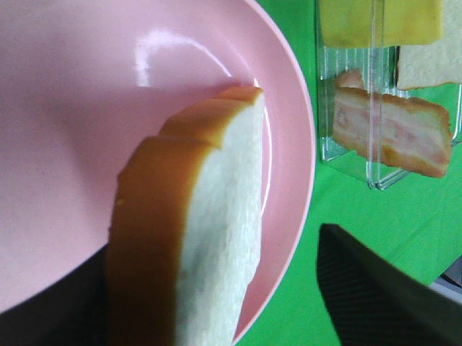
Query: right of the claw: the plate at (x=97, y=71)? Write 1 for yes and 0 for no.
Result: 0
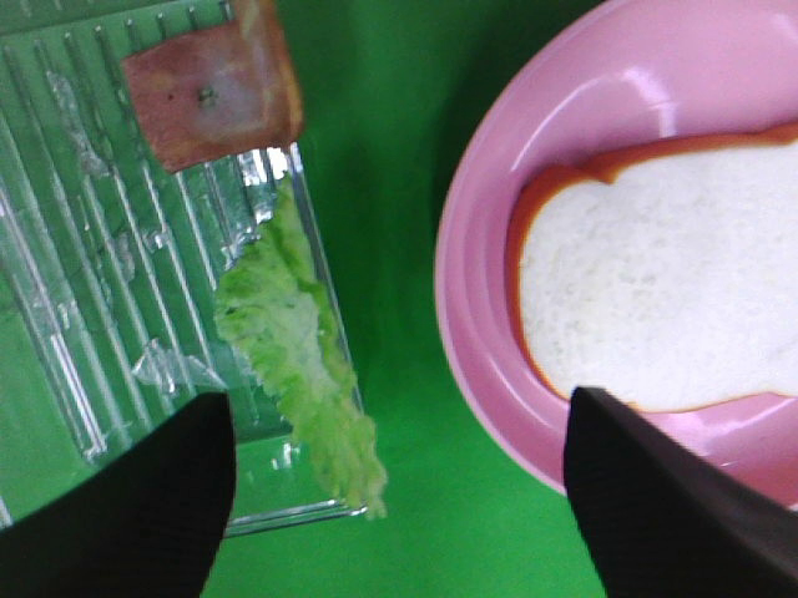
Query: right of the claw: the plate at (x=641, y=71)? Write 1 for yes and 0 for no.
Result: 1
